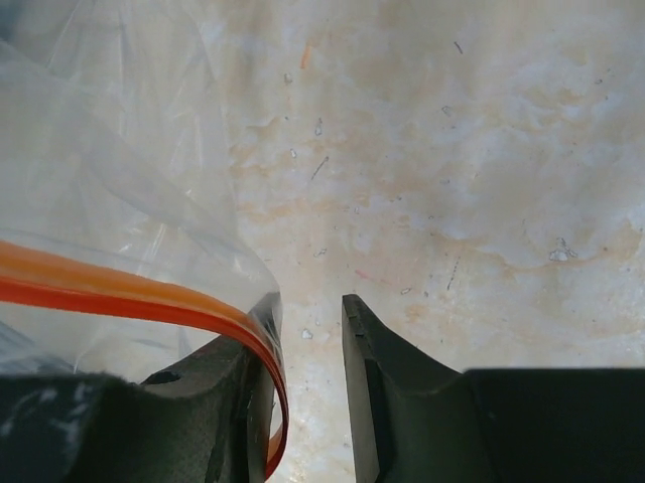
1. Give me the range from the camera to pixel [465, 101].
20.6 cm.
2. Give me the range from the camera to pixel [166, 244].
33.8 cm.
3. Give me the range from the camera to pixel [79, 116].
35.9 cm.
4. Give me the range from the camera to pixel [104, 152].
35.2 cm.
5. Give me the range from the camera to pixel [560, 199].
19.5 cm.
